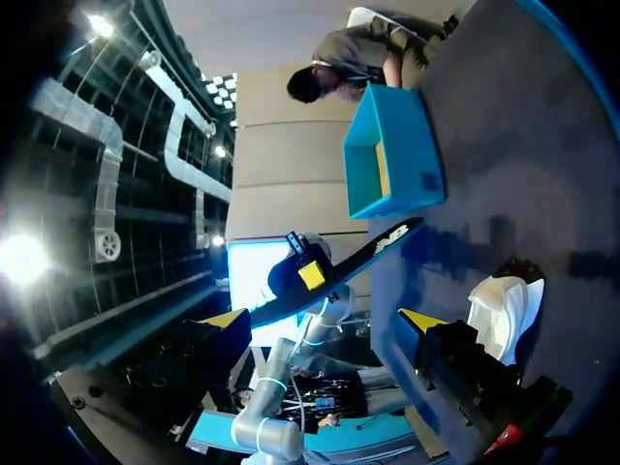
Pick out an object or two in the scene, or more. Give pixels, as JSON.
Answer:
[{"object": "sneaker", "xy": [504, 309]}, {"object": "insole", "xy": [357, 258]}]

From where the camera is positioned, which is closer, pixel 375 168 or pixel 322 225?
pixel 375 168

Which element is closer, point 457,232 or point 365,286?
point 457,232

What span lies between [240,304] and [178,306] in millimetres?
3714

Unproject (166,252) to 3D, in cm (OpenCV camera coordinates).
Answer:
(-375.0, 33.4, 378.7)

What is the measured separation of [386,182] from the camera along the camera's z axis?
2.305ft

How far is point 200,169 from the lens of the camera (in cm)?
466.1

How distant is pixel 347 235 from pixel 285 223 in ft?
2.089

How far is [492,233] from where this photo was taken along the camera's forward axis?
0.260m

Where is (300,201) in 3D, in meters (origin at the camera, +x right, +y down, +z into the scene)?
(-0.244, -0.385, 2.132)

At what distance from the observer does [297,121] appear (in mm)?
2206

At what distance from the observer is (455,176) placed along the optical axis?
0.343m

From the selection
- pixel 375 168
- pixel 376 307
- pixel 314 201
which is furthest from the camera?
pixel 314 201

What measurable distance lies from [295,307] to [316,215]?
6.222 ft

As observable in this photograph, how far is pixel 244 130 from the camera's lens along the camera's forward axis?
2148 millimetres

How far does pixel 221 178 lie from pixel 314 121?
169.57 inches

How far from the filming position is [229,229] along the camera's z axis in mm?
1957

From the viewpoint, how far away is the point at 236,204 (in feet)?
6.801
